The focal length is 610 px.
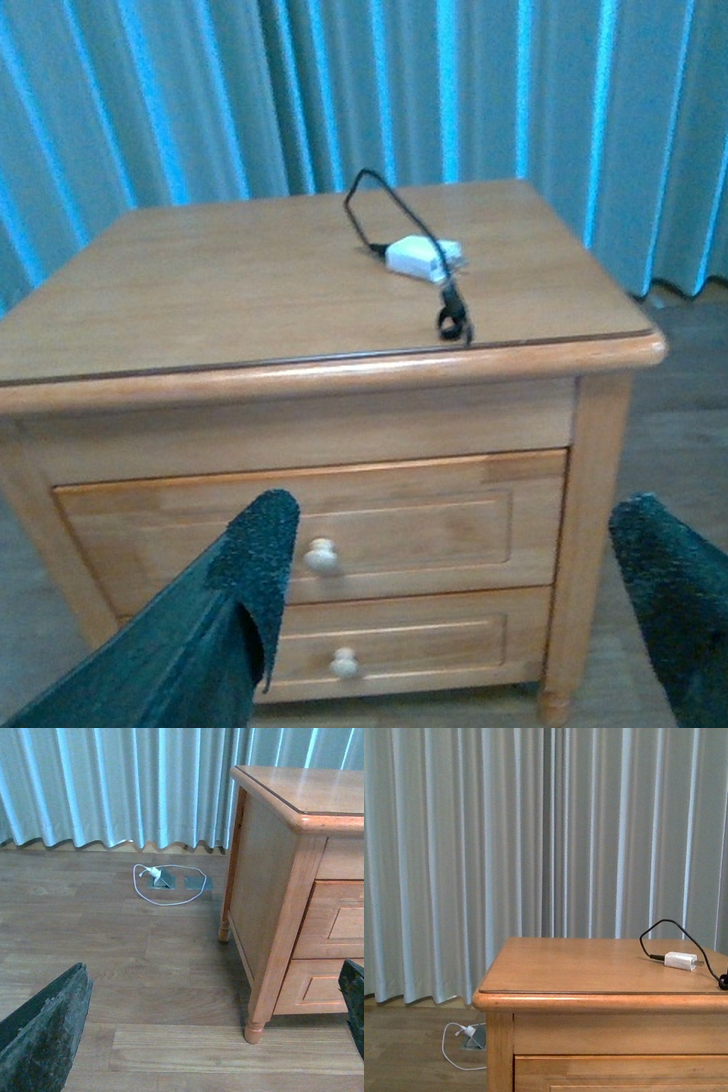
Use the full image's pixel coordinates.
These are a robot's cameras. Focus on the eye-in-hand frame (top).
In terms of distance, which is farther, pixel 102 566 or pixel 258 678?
pixel 102 566

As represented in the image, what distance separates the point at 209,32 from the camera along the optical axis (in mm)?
1123

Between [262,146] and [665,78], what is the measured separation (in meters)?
0.804

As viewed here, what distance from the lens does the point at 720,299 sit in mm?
1361

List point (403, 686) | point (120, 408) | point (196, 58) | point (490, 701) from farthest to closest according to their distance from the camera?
point (196, 58) → point (490, 701) → point (403, 686) → point (120, 408)

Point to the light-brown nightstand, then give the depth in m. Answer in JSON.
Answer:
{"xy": [287, 290], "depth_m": 0.468}

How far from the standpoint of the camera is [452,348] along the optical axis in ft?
1.218

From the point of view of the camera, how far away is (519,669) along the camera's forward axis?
0.560m

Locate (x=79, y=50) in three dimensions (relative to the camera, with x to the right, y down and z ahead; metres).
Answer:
(-0.531, -0.586, 1.153)

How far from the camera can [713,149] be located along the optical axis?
1.204 metres

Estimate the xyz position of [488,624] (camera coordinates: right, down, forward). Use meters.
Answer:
(0.109, 0.229, 0.520)

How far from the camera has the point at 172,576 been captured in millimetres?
485

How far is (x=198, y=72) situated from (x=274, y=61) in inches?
5.57

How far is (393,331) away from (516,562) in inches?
8.72

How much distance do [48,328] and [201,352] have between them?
137 millimetres

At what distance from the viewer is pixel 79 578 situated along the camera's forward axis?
485mm

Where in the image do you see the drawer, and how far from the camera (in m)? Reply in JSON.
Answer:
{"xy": [407, 518], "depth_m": 0.449}

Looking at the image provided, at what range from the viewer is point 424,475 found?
1.403 feet

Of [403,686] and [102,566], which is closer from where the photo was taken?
[102,566]
